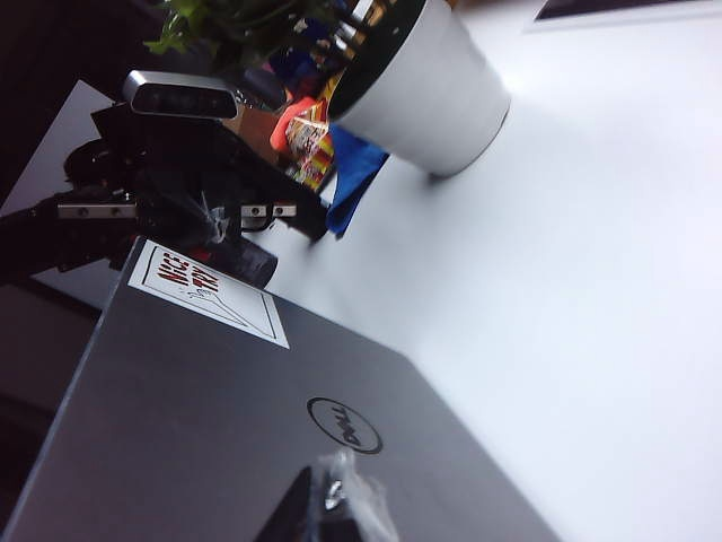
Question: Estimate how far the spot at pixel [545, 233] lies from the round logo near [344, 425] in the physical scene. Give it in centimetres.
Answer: about 22.7 cm

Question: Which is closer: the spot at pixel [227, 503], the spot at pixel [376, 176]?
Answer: the spot at pixel [227, 503]

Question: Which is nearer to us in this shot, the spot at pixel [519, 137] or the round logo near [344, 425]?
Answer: the round logo near [344, 425]

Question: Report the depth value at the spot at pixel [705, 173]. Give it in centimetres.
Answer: about 29.8 cm

